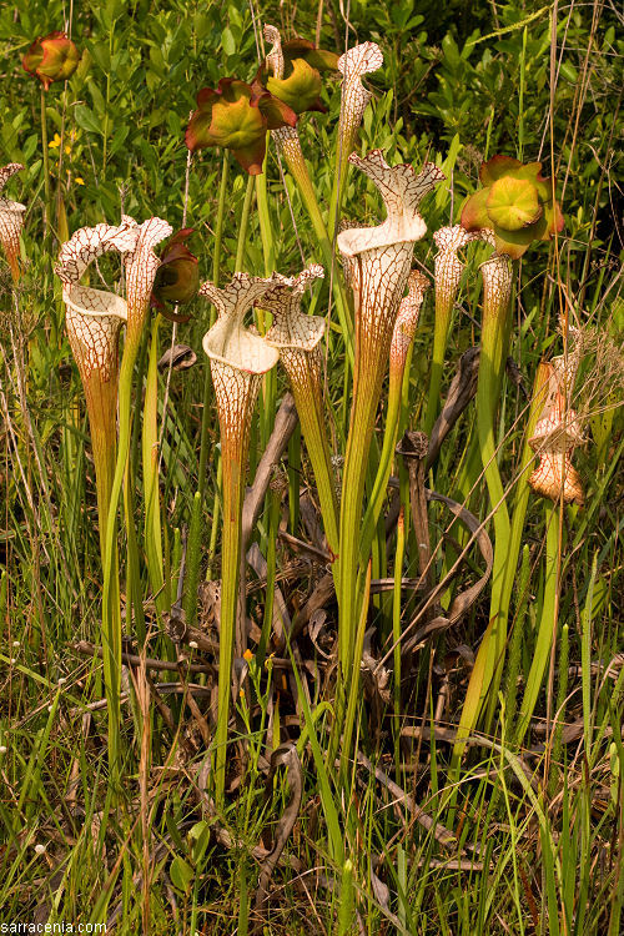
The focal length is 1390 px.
The length of the tall pitcher plant tube at (139,312) is what? 1.8 ft
